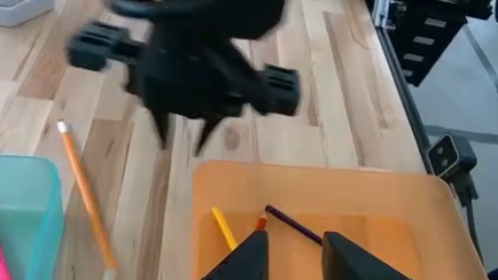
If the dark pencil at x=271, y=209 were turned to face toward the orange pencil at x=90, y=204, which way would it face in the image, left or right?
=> left
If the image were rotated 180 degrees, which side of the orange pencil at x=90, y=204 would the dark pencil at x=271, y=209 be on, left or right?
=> left
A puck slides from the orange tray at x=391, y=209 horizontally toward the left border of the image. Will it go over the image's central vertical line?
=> yes
